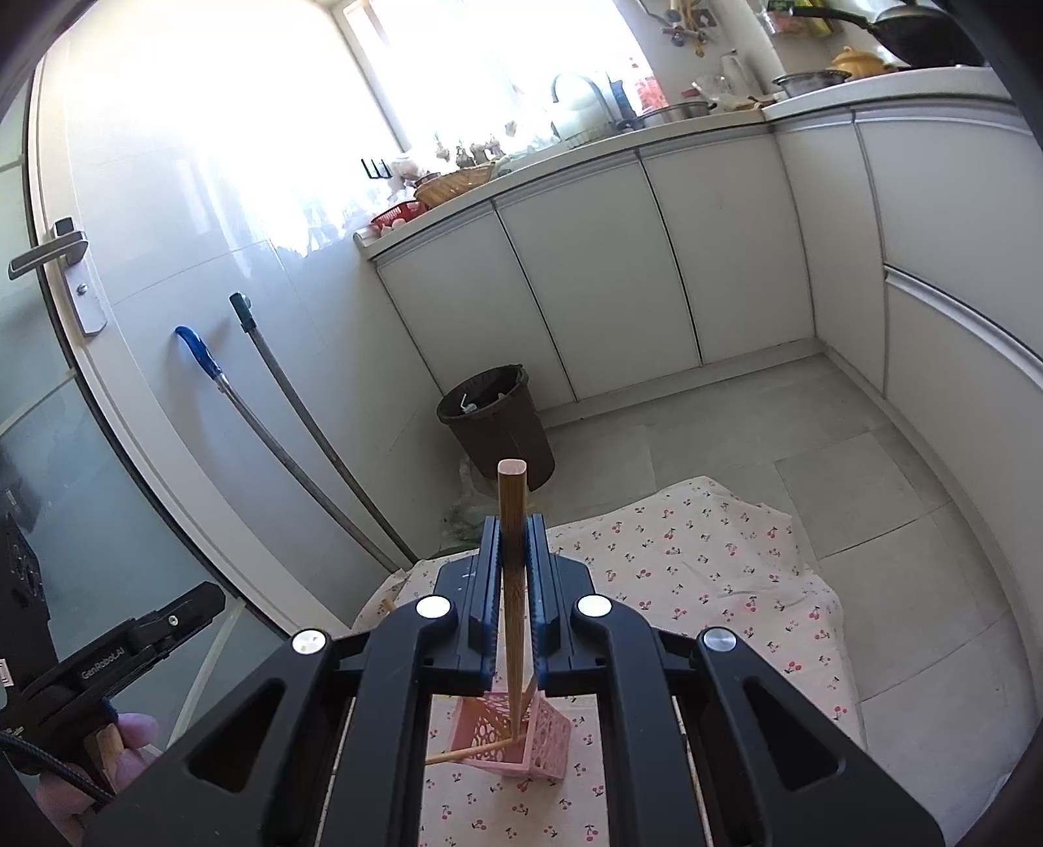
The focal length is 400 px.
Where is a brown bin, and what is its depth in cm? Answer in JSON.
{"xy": [505, 427], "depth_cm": 100.2}
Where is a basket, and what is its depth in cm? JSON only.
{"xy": [447, 186], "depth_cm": 101.5}
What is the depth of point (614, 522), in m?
0.531
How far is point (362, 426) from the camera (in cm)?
91.3
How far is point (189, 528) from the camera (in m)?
0.359
